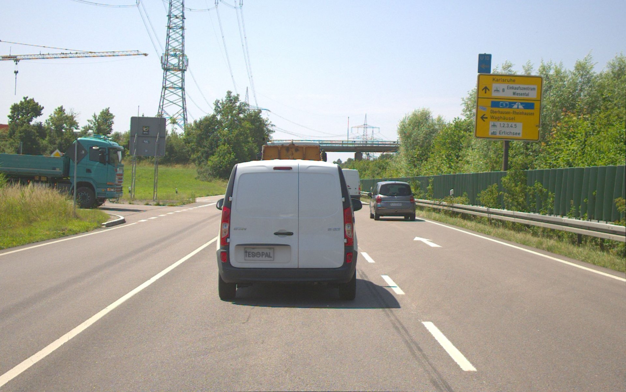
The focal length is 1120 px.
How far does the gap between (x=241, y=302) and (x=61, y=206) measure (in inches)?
1083

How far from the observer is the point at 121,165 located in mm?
53755

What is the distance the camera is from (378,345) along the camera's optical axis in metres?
10.5

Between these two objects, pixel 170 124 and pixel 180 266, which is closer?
pixel 180 266

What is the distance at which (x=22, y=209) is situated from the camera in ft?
115

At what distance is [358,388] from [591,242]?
1894 centimetres

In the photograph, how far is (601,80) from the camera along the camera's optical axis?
139 ft

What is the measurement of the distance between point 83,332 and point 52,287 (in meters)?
4.74

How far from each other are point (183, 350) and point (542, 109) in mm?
34611

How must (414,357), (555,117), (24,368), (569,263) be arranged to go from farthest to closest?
(555,117) > (569,263) > (414,357) > (24,368)

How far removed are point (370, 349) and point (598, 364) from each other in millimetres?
2047

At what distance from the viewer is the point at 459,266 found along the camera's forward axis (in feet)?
67.7

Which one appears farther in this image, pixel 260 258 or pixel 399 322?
pixel 260 258

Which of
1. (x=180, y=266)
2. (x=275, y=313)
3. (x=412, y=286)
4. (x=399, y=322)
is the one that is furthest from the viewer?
(x=180, y=266)

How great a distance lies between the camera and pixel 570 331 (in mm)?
11591

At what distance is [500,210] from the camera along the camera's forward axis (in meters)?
36.1

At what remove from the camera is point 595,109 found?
131ft

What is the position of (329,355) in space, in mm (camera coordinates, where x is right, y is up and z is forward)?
(162, -1443, 9919)

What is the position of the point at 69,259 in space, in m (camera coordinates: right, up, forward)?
(-4.57, -1.26, 21.12)

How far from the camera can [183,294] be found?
49.0 ft

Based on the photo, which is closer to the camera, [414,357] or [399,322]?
[414,357]

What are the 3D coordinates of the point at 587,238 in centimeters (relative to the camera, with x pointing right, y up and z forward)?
(649, -108, 2623)

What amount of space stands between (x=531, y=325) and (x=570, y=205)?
16.6 metres
